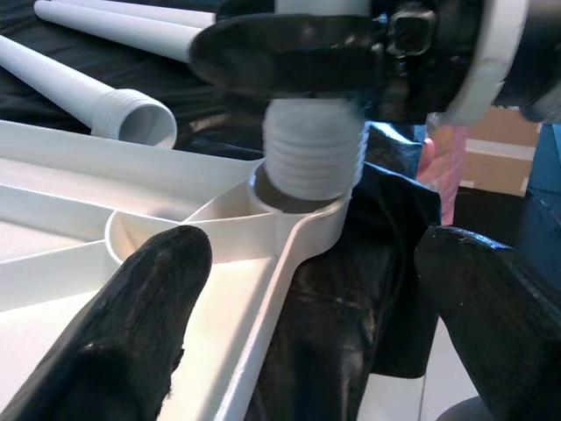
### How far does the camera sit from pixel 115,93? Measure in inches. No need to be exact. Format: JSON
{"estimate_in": 9}

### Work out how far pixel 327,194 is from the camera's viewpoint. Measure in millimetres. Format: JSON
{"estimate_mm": 155}

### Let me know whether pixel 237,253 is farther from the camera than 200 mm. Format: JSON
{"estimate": false}

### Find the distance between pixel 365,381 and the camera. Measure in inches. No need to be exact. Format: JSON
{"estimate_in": 6}

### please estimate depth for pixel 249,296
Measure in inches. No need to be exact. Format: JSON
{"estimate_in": 6}

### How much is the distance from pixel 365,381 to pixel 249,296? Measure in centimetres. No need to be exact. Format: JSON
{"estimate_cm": 6}

